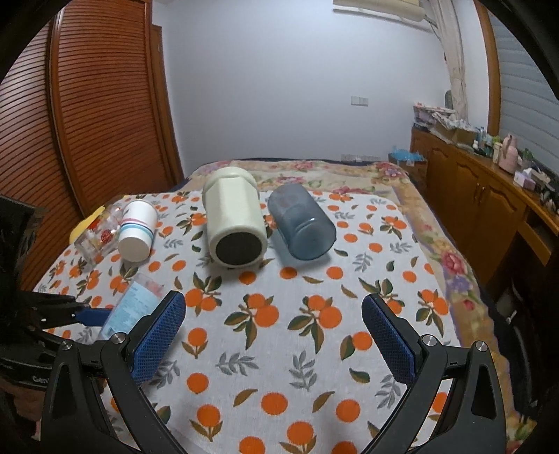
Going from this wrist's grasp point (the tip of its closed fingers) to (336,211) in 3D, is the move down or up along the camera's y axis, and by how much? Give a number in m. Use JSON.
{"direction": "up", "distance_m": 0.073}

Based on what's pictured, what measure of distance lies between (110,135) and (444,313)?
50.07 inches

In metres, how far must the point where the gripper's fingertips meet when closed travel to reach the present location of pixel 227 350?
0.100

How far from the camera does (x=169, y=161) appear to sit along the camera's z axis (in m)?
1.271

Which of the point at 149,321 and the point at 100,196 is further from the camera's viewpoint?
the point at 100,196

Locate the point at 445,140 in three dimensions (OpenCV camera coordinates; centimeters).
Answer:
(133.0, -71.4, 116.2)

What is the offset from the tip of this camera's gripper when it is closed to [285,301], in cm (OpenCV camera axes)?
(1.1, 3.8, 9.2)

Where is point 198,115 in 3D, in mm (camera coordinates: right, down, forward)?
(-795, -1228, 1937)

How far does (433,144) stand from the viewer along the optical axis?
4.356 feet

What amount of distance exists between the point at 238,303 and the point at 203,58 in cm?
233.4

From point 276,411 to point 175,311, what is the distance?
4.71 inches

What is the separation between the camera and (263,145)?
6.826 ft

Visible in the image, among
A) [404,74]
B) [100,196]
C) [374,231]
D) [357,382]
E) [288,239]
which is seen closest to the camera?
[357,382]

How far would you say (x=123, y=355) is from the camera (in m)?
0.056

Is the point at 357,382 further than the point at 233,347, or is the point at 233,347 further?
the point at 233,347

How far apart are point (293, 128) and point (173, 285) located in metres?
2.028

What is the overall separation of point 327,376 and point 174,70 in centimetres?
259.2

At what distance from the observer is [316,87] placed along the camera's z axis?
1.649m

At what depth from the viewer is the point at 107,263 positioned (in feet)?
0.916

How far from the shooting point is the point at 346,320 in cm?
19.6

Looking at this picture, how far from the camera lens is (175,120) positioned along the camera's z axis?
6.498 ft

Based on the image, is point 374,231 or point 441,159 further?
point 441,159

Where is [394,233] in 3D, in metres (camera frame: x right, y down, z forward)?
(0.189, 0.002, 0.302)

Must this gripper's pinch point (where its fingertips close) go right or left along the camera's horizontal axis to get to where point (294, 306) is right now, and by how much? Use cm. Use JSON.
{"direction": "right", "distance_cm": 2.0}

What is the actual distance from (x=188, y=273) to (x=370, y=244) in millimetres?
253

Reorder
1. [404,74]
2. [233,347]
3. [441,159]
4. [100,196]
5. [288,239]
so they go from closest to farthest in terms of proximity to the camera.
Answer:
[233,347]
[288,239]
[100,196]
[441,159]
[404,74]

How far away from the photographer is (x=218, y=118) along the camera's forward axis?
6.391 ft
